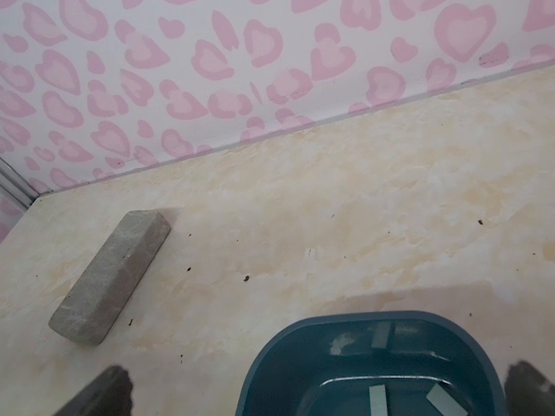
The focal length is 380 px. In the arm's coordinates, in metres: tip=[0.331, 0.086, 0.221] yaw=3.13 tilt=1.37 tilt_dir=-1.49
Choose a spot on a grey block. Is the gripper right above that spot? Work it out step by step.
Grey block: at (91, 306)
Going straight down, the gripper lands: below the image
Error right in the image ≈ -0.340 m
Error up in the image ≈ 0.199 m
Image right, in the arm's axes = (cos(yaw), sin(yaw)) = (cos(3.13), sin(3.13)) = (-1.000, 0.012)
Image up, in the arm's axes = (-sin(yaw), cos(yaw)) = (-0.012, -1.000)
Move = error right × image right + error up × image up = -0.340 × (-1.000, 0.012) + 0.199 × (-0.012, -1.000) = (0.338, -0.203) m
New position = tip + move = (0.331, 0.086) + (0.338, -0.203) = (0.669, -0.117) m
Distance to move = √(0.338² + (-0.203)²) = 0.394 m
Lined up (within 0.02 m)? 0.394 ≥ 0.02, so no
